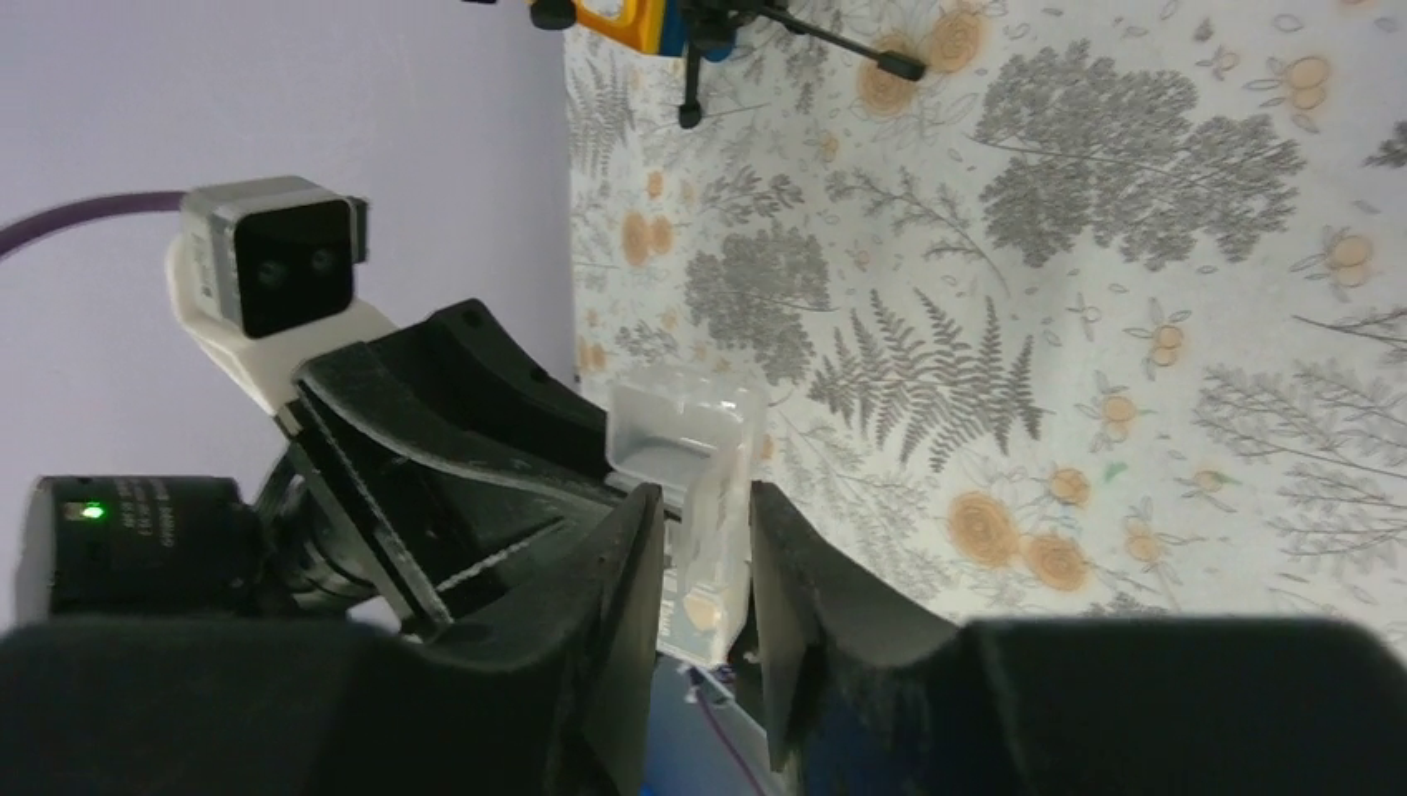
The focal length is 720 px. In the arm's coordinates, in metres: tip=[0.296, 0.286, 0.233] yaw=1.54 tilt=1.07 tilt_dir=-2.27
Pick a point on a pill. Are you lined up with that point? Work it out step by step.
Pill: pixel (701, 612)
Where the gripper would land, going straight down: (1197, 348)
Error right in the image ≈ -0.032 m
Error up in the image ≈ -0.054 m
Image right, in the arm's axes = (cos(yaw), sin(yaw)) = (cos(1.54), sin(1.54)) = (0.031, 1.000)
Image up, in the arm's axes = (-sin(yaw), cos(yaw)) = (-1.000, 0.031)
Move = error right × image right + error up × image up = -0.032 × (0.031, 1.000) + (-0.054) × (-1.000, 0.031) = (0.053, -0.034) m
New position = tip + move = (0.296, 0.286) + (0.053, -0.034) = (0.349, 0.252) m
Length of the move = √(0.053² + (-0.034)²) = 0.063 m
Lined up (within 0.02 m)? 0.063 ≥ 0.02, so no
